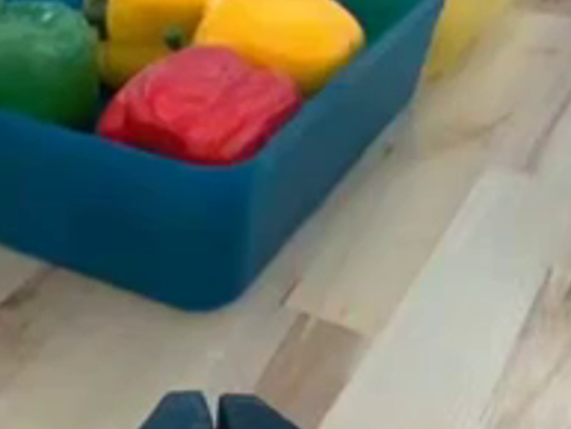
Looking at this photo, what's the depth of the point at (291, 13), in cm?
Depth: 43.4 cm.

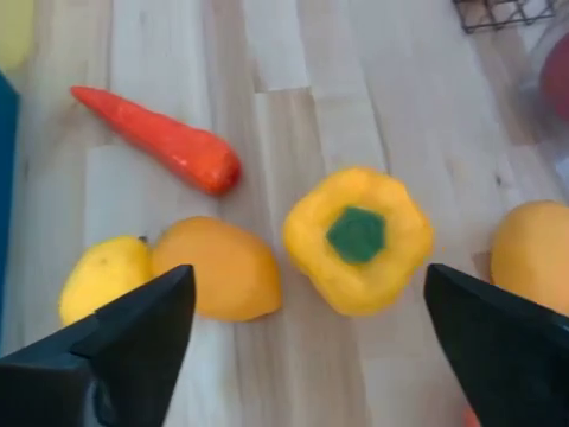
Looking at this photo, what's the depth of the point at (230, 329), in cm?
Depth: 24.4 cm.

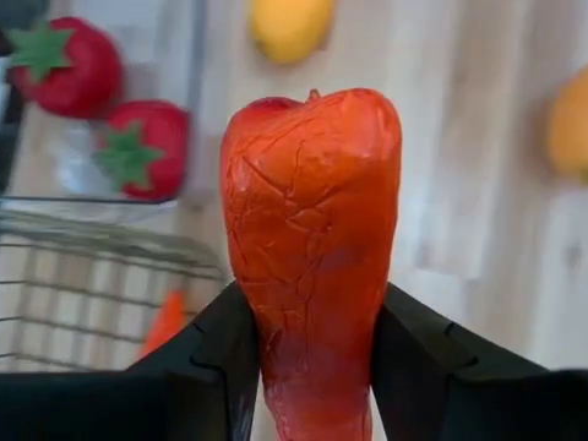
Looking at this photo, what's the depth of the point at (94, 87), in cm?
Depth: 25.3 cm.

